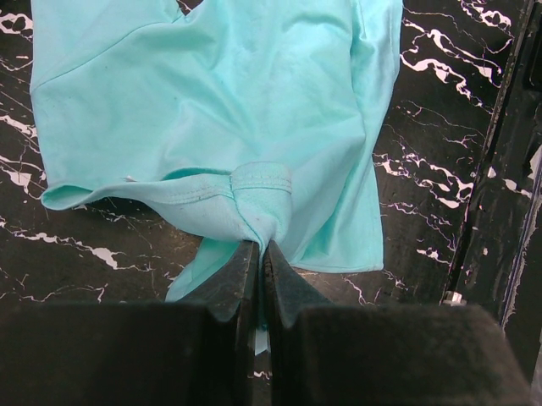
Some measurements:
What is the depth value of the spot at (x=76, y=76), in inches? Approximately 12.4 in.
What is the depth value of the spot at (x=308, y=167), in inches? Approximately 11.0 in.
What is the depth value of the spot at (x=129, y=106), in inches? Approximately 12.8 in.
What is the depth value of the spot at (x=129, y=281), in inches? Approximately 12.5 in.
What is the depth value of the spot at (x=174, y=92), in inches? Approximately 13.3 in.
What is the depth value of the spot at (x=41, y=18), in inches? Approximately 12.9 in.
